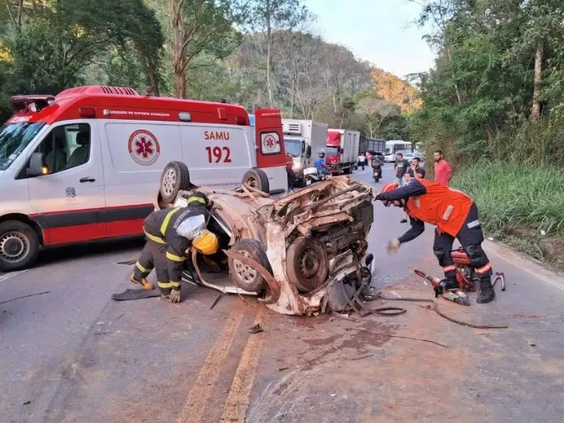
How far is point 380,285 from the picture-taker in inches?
247

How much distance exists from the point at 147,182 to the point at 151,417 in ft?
17.5

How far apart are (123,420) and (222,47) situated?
2683 cm

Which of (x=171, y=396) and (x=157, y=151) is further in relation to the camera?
(x=157, y=151)

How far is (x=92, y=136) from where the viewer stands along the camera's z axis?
748 centimetres

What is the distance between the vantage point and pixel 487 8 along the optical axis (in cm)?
1518

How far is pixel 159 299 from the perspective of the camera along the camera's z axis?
18.7 feet

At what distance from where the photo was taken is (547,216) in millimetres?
8580

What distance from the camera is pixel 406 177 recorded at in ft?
39.5

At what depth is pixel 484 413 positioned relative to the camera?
3.19m

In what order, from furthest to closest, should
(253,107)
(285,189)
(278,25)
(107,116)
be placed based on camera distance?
(253,107) > (278,25) > (285,189) > (107,116)

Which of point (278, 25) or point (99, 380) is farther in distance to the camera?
point (278, 25)

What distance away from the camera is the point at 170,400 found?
3371mm

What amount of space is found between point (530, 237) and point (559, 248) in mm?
1008

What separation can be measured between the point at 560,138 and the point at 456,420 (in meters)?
10.9

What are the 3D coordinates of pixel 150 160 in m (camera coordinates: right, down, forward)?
(-2.08, -0.80, 8.11)

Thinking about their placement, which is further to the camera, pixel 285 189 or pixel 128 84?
pixel 128 84

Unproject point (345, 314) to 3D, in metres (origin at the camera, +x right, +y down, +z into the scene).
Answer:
(0.64, 1.02, 5.07)

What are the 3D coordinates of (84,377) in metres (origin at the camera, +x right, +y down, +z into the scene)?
(-1.43, 1.20, 3.72)

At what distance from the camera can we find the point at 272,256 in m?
5.06

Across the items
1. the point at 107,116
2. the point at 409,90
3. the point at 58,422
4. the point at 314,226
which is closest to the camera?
the point at 58,422

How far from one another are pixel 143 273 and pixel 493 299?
401 centimetres

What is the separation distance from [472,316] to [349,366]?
1870 millimetres
